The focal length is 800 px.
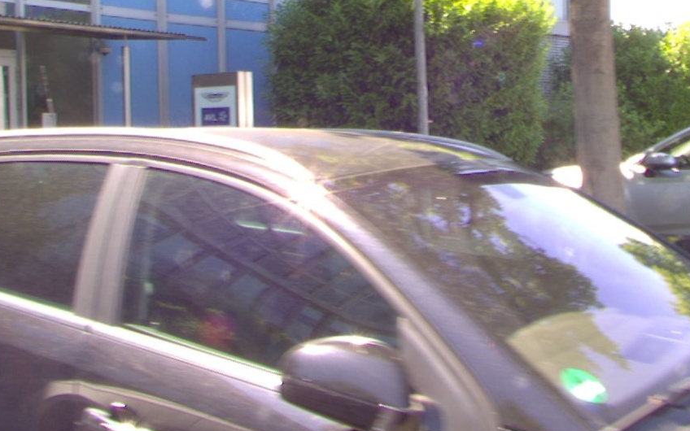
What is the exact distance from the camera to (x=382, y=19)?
10992mm

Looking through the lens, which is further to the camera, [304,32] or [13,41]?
[13,41]

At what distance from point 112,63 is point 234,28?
2.52m

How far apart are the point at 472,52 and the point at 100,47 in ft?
17.7

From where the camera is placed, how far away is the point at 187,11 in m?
12.9

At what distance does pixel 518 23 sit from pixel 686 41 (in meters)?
7.65

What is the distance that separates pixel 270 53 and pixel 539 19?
4904 millimetres

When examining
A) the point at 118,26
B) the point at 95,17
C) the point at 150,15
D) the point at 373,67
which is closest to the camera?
the point at 118,26

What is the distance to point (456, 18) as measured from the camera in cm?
1090

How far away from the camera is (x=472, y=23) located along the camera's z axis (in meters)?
10.9

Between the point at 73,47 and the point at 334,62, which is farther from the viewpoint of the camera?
the point at 73,47

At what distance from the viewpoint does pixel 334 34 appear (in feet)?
36.9

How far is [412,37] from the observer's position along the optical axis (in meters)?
10.8

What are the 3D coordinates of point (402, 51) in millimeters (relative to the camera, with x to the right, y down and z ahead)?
(785, -2172, 10834)

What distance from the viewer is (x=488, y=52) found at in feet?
38.2

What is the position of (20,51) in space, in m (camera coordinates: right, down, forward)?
(-4.29, -2.09, 10.62)

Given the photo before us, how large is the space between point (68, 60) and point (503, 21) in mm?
6540

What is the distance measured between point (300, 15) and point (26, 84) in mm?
3831

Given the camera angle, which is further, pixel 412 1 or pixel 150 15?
pixel 150 15

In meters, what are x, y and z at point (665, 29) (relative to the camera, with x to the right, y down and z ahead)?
(7.65, -4.25, 18.39)

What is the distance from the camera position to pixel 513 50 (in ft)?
39.0

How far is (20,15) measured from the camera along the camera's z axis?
10599mm

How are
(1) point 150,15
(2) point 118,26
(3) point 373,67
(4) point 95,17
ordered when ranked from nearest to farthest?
(2) point 118,26
(3) point 373,67
(4) point 95,17
(1) point 150,15
